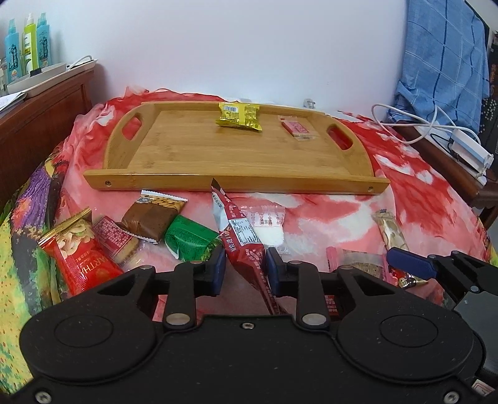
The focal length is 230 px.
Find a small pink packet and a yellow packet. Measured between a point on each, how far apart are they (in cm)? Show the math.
Small pink packet: pixel (297, 128), depth ~ 38.8 cm
Yellow packet: pixel (240, 117), depth ~ 37.4 cm
Offset across the image ~ 10.1 cm
Depth offset = 38.8 - 37.4 = 1.4 cm
Distance = sqrt(offset across the image**2 + depth offset**2) = sqrt(10.1**2 + 1.4**2) = 10.2 cm
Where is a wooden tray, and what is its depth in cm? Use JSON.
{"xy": [237, 183], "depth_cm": 24.7}
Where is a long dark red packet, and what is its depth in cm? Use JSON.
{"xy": [240, 230], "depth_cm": 16.1}
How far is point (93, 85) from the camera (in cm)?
54.0
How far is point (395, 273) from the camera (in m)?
0.185
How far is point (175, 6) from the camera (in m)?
0.440
